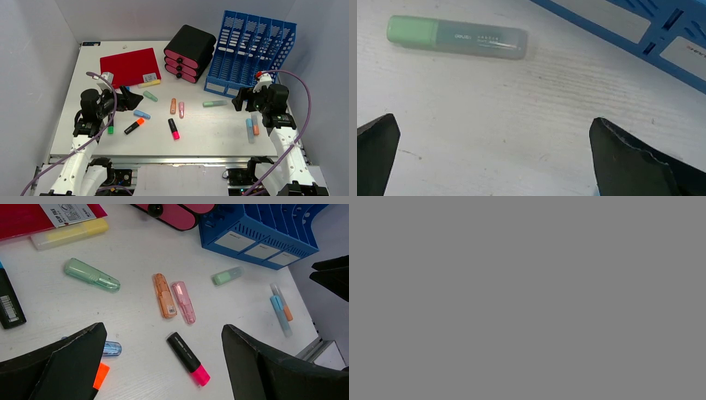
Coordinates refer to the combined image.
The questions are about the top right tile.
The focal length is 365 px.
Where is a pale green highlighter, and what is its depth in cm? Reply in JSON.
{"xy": [457, 36], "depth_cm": 29.4}
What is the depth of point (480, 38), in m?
0.293
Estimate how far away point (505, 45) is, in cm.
29.3
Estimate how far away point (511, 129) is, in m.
0.290
